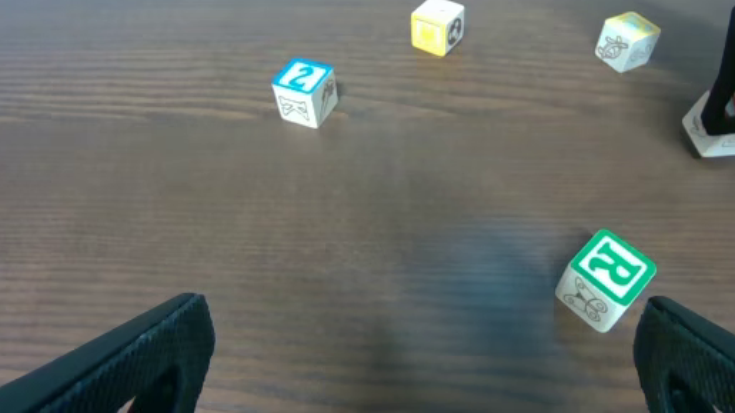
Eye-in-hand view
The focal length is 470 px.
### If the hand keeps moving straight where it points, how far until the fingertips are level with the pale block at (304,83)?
20.7 cm.

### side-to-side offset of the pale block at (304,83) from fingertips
Left by 7.2 cm.

